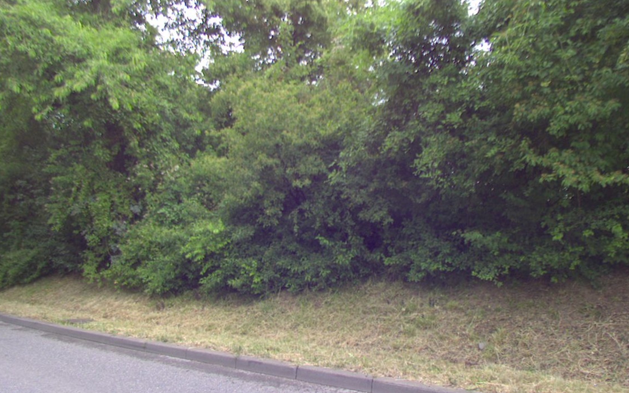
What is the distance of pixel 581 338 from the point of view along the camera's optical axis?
6310 mm

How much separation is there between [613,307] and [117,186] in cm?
1066

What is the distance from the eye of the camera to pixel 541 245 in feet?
25.8

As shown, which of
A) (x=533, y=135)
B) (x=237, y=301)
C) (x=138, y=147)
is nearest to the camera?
(x=533, y=135)

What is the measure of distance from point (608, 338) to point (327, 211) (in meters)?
4.34

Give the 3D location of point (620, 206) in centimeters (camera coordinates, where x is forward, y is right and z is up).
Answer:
(654, 345, -13)

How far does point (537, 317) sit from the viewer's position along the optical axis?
686 centimetres

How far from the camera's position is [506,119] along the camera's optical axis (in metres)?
7.01

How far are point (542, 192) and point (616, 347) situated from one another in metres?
1.97

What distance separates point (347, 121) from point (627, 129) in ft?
11.9

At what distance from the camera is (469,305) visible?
7.53 metres

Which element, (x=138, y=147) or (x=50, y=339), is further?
(x=138, y=147)

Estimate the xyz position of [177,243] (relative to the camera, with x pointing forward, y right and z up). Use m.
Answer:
(11.50, -2.88, -0.97)

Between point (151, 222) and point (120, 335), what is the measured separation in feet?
13.1

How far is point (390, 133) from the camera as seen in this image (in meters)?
8.64

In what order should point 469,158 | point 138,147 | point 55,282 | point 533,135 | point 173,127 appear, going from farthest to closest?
1. point 55,282
2. point 173,127
3. point 138,147
4. point 469,158
5. point 533,135

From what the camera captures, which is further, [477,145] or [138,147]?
[138,147]

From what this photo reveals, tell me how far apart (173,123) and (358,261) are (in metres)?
7.17

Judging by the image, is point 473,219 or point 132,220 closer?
point 473,219

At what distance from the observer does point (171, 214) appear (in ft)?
41.1

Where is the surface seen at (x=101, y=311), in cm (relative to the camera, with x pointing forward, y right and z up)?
(1206, -474, -247)

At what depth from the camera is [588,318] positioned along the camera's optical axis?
6545 millimetres

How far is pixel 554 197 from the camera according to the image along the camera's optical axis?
701cm
